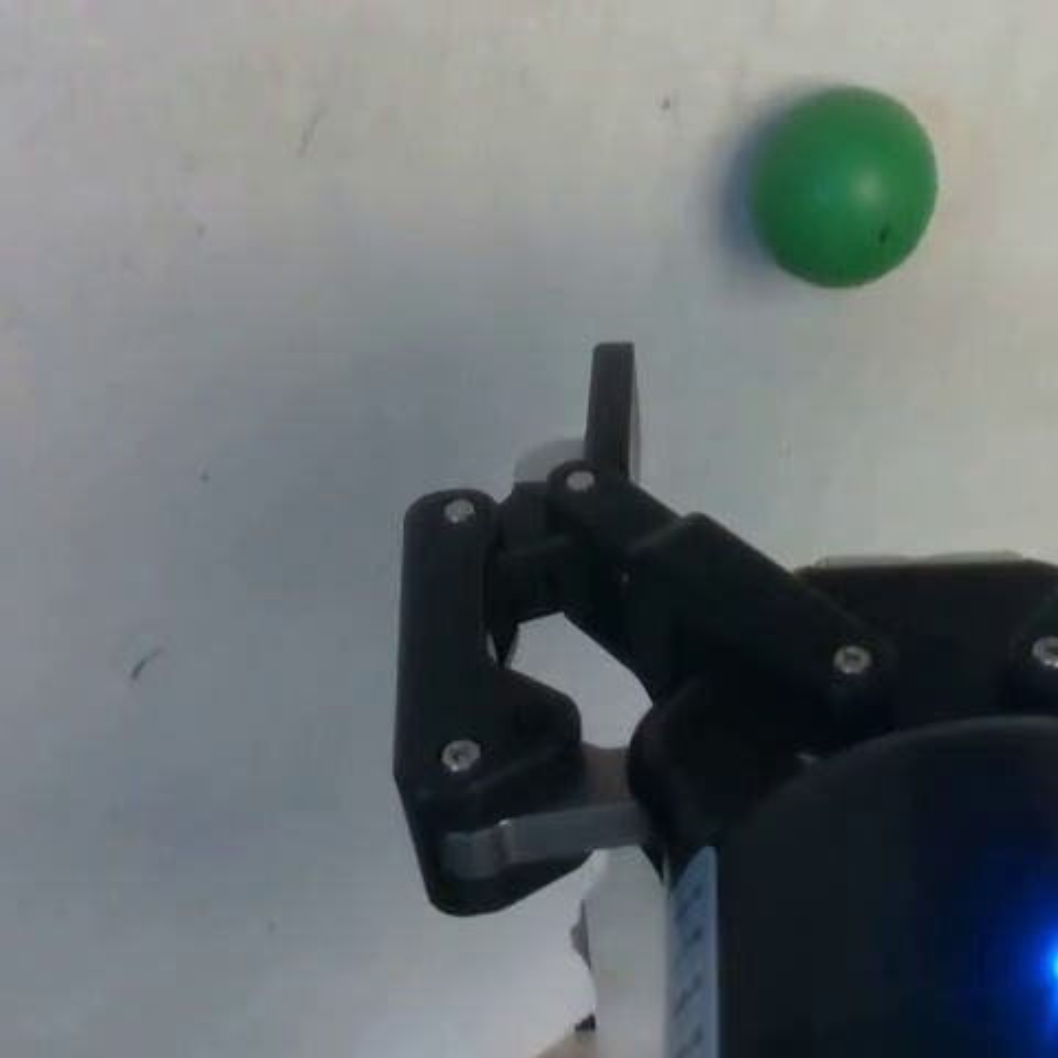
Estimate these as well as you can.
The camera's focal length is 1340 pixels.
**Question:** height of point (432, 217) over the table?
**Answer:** It's 0.0 in up.

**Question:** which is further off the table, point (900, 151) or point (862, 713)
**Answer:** Point (862, 713) is higher.

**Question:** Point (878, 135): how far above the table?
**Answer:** Its height is 1.2 in.

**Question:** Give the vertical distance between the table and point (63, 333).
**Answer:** It's 0.0 in up.

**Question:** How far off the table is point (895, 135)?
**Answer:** It's 1.2 in up.

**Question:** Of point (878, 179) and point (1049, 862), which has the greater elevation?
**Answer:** It's point (1049, 862).

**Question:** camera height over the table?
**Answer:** The camera is at 12.3 in.

